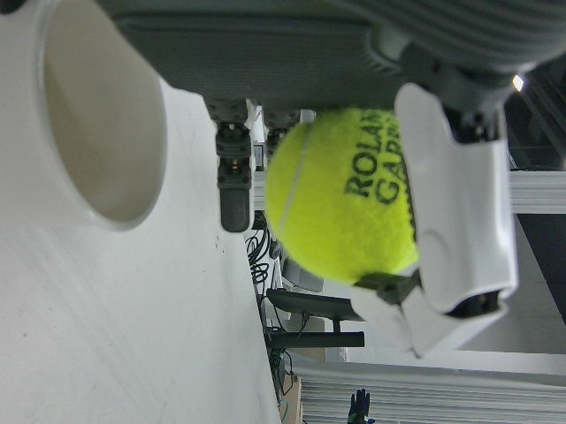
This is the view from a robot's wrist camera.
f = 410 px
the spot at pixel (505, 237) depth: 7.8 centimetres
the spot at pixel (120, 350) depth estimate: 33.8 centimetres
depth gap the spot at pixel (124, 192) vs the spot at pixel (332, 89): 10.1 centimetres
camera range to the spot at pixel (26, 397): 23.6 centimetres
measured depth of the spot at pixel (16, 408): 22.8 centimetres
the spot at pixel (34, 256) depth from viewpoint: 24.1 centimetres
